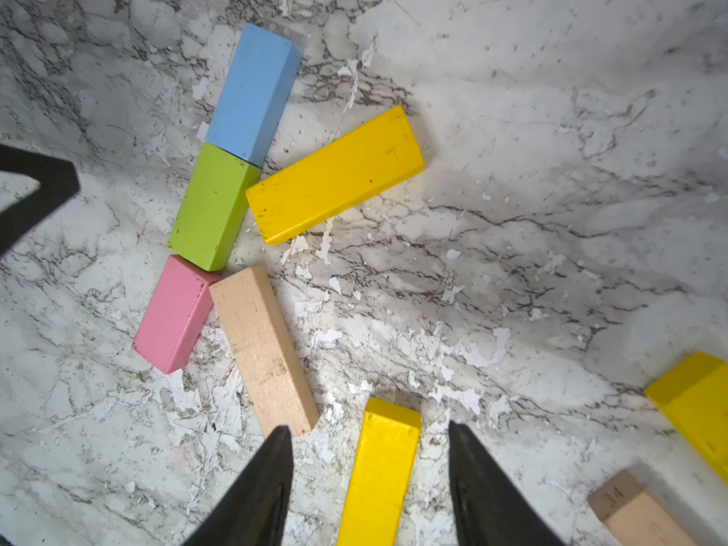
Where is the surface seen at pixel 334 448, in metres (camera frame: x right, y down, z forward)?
(-0.018, 0.096, 0.180)

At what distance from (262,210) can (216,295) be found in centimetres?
5.2

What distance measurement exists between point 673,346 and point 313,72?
222 mm

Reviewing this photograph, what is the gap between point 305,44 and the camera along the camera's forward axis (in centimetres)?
16.7

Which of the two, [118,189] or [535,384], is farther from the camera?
[118,189]

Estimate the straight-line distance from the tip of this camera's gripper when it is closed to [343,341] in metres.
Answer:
0.081

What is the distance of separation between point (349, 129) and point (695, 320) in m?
0.189

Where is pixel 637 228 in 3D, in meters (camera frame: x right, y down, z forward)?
(0.130, -0.020, 0.146)

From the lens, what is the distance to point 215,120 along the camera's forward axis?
0.536ft

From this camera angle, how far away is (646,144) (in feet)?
0.468

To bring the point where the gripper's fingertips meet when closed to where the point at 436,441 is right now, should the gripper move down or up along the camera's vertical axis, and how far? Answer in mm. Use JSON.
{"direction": "down", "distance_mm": 36}

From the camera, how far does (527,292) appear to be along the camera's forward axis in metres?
0.156

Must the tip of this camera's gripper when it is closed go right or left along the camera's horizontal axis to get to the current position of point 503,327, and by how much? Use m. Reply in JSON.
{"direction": "right", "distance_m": 0.072}

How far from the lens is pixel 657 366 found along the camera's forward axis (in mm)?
148

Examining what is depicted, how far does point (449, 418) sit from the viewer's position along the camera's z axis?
0.167 m

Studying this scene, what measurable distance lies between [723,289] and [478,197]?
0.116 m

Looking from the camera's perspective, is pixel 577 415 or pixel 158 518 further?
pixel 158 518

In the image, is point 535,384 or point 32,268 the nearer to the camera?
point 535,384

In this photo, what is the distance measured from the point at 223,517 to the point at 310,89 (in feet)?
0.580

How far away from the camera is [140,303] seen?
0.646 ft

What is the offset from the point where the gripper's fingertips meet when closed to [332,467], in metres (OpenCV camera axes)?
(-0.019, 0.057, 0.086)

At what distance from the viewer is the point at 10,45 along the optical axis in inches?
7.86

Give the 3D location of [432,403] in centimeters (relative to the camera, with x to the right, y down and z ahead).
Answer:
(3.8, 6.7, 16.8)

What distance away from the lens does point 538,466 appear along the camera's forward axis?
160mm

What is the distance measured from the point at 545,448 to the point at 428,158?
15.3 cm
